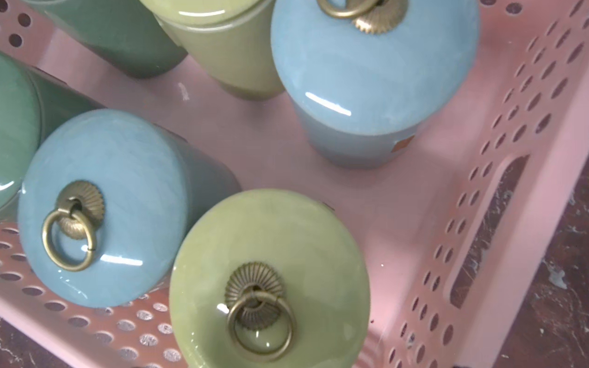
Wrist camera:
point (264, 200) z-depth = 122 mm
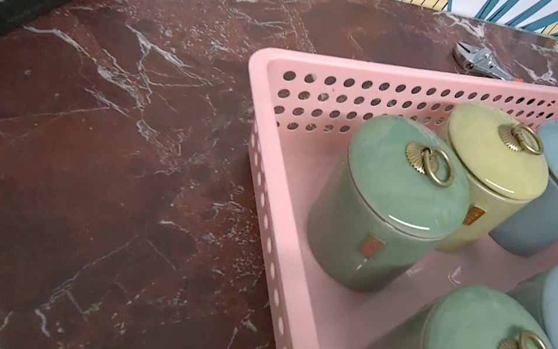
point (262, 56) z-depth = 244 mm
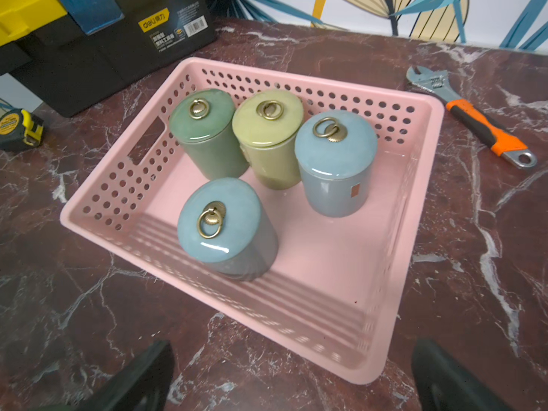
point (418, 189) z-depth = 210 mm
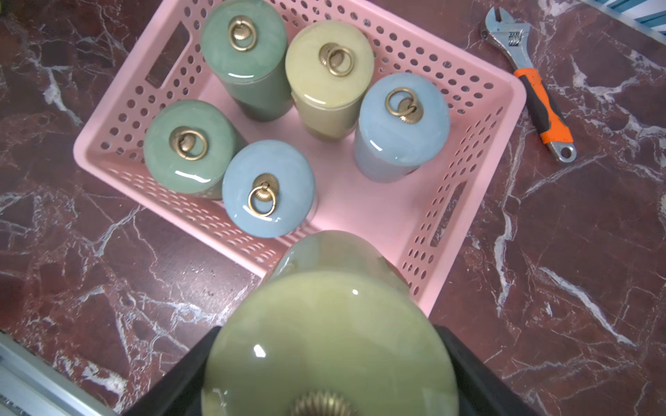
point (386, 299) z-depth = 69 mm
